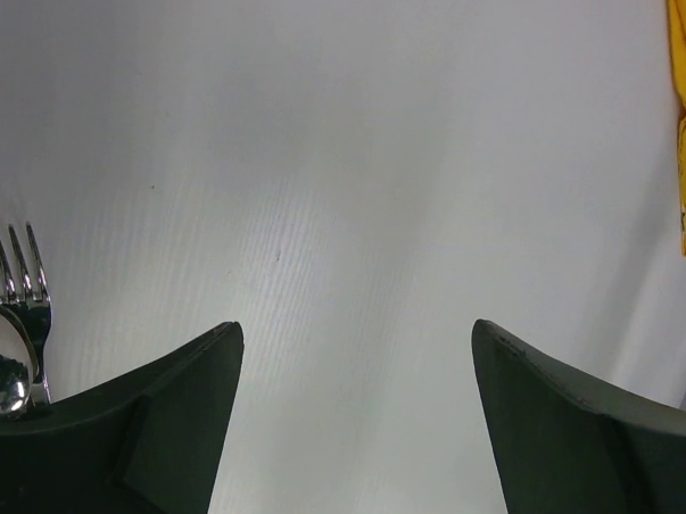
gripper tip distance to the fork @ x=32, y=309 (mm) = 182
